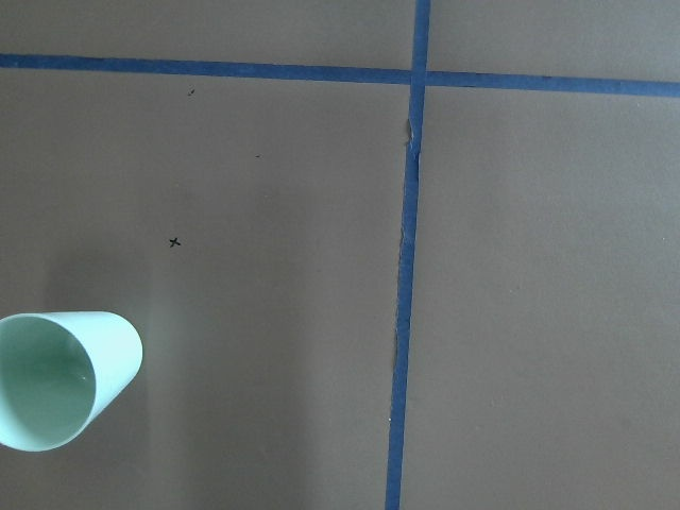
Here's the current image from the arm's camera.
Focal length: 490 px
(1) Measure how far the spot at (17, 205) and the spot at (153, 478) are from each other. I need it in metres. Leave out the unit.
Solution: 0.218
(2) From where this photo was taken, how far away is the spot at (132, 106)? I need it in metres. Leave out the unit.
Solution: 0.346
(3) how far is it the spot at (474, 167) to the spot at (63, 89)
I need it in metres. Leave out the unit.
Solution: 0.295
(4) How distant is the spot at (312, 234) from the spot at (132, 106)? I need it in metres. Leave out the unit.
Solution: 0.156
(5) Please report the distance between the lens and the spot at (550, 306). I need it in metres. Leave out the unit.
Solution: 0.341
